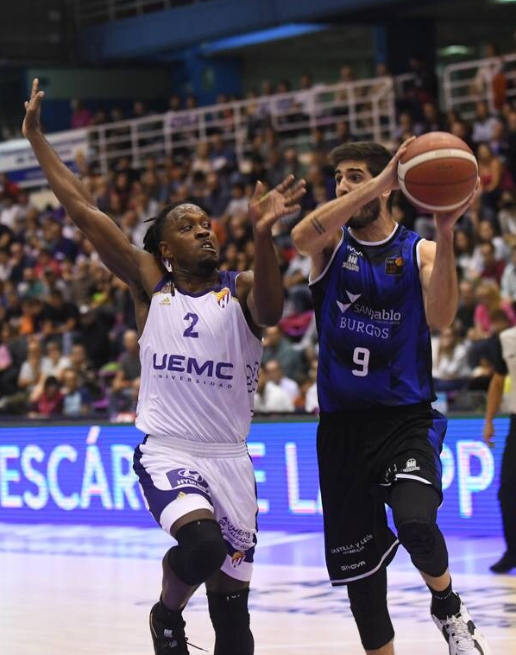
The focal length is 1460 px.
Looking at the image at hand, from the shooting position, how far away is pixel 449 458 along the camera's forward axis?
12.9 metres

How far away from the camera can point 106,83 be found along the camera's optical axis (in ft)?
105

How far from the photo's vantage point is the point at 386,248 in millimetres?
5859

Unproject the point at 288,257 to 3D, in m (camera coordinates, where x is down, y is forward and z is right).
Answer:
(-0.96, 20.00, 0.42)

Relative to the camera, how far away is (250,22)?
2735 centimetres

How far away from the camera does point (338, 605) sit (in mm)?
9768

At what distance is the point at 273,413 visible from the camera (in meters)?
14.7

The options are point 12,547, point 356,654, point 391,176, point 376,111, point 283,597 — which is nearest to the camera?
point 391,176

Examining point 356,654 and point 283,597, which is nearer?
point 356,654

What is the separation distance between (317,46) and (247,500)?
86.0 feet

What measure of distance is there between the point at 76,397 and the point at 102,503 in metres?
2.75

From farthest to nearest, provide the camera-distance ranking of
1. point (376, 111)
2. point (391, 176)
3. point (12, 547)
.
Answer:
point (376, 111) > point (12, 547) > point (391, 176)

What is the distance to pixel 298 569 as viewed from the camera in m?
11.6

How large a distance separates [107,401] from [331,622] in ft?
29.6

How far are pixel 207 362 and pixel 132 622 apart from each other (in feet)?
13.6

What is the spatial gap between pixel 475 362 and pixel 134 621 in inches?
238

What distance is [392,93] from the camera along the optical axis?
22.9 metres

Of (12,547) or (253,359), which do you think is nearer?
(253,359)

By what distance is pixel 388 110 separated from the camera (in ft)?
75.3

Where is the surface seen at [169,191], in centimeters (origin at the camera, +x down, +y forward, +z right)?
(-224, 2403, -145)

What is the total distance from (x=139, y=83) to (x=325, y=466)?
27.4 meters

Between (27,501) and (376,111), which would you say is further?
(376,111)

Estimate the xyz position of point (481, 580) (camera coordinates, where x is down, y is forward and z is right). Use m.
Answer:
(1.81, 10.40, 1.60)
